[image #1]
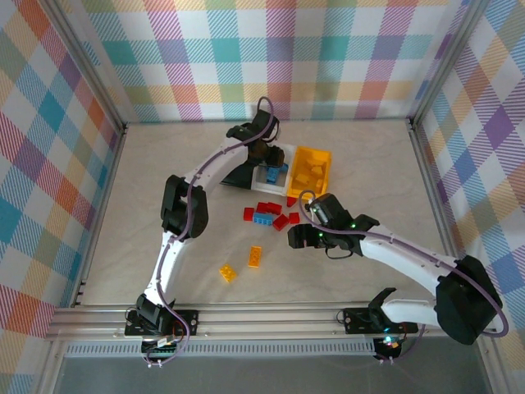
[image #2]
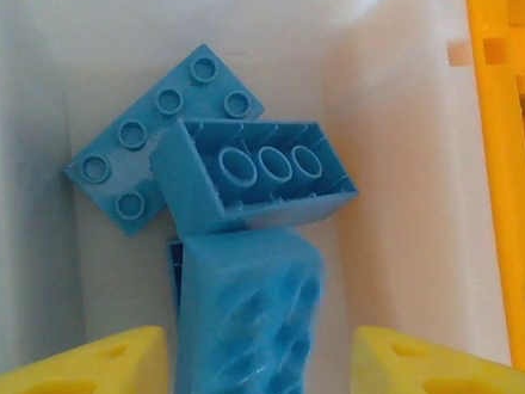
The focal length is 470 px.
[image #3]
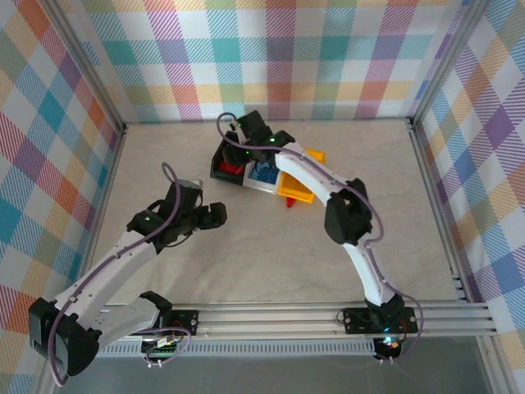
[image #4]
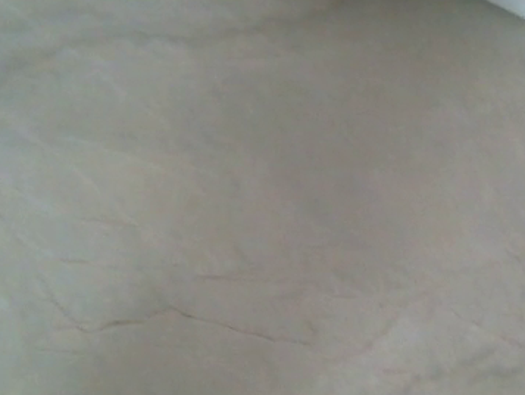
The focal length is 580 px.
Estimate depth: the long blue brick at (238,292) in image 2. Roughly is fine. 10 centimetres.
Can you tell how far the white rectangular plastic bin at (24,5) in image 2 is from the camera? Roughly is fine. 11 centimetres.
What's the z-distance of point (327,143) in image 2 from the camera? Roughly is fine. 16 centimetres.
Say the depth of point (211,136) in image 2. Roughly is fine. 13 centimetres.
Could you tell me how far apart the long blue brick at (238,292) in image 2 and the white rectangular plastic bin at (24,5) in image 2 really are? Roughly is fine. 9 centimetres.
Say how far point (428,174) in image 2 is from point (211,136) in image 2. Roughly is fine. 6 centimetres.
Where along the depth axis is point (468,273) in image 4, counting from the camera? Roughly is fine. 27 centimetres.
